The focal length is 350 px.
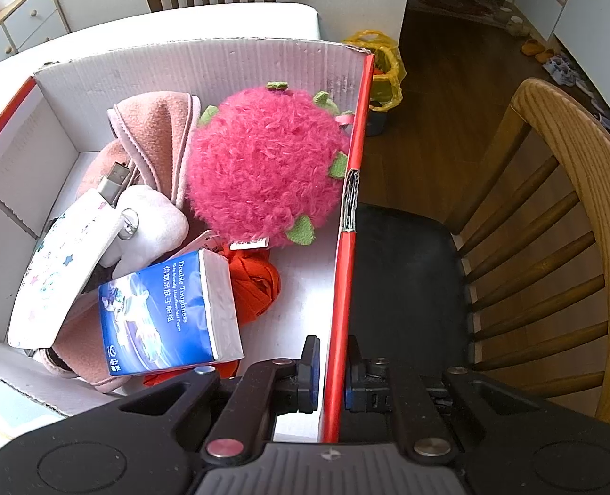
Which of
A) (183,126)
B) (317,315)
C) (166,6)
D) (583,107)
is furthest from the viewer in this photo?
(166,6)

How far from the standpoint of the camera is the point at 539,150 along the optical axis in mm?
1207

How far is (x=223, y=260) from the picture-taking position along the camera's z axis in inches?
6.63

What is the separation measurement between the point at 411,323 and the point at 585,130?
1.265ft

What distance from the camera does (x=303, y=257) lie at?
23.7 centimetres

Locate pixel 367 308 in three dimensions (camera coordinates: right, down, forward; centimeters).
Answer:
(9.9, 9.8, 55.0)

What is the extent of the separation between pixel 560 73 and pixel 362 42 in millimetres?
1344

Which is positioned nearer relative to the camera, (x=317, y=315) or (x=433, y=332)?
(x=317, y=315)

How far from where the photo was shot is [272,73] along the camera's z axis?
7.65 inches

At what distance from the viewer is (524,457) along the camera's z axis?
0.144 ft

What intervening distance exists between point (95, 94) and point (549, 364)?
112.5 centimetres

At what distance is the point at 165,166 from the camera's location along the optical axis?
199 millimetres

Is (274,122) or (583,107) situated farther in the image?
(583,107)

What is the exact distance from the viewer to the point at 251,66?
0.631 feet

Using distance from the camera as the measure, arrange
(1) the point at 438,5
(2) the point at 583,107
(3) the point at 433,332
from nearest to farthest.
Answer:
(2) the point at 583,107, (3) the point at 433,332, (1) the point at 438,5

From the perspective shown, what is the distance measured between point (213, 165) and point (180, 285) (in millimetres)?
58

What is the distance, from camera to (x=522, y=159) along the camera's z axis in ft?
3.877

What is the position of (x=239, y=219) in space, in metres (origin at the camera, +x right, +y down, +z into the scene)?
(-0.032, -0.014, 0.170)

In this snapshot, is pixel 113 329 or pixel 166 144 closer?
pixel 113 329

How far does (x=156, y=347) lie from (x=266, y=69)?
16.5 centimetres

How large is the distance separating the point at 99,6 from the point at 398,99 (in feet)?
3.838

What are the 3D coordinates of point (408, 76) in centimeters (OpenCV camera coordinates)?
(45.2, -77.7, 141.1)

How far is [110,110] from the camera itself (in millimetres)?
194
